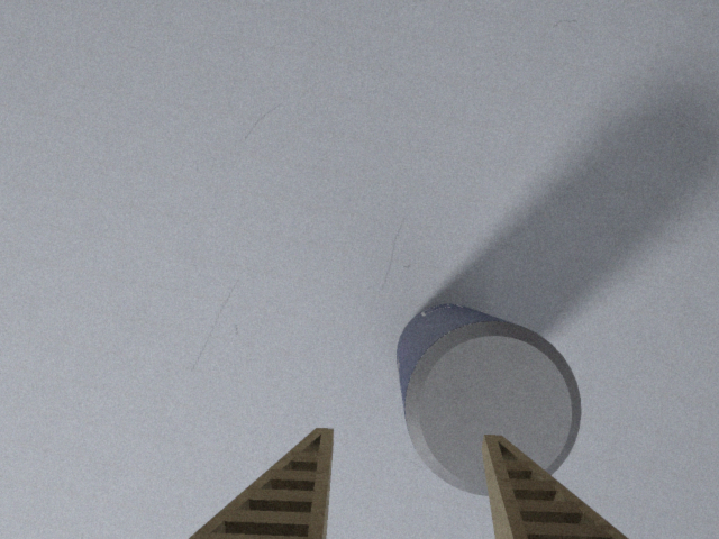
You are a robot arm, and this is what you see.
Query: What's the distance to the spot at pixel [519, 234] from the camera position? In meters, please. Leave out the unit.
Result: 0.32
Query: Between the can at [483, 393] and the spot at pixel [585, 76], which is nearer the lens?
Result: can at [483, 393]
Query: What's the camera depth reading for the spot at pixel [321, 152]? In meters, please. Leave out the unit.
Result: 0.32
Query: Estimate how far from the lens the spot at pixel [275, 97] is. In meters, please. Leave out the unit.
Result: 0.32
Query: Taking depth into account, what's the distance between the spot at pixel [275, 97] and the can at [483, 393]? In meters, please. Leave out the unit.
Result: 0.20
